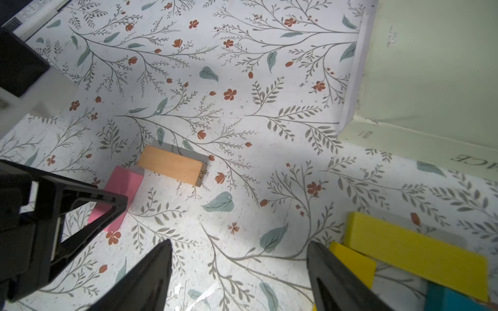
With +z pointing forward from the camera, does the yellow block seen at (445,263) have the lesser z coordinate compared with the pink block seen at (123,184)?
yes

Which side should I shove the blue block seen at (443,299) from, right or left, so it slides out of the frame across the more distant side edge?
right

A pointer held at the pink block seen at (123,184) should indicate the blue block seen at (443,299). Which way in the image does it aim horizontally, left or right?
right

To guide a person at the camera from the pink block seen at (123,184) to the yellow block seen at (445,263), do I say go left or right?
right

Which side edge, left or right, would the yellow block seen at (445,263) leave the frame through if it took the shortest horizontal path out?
right

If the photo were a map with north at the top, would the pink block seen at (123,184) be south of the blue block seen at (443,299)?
no

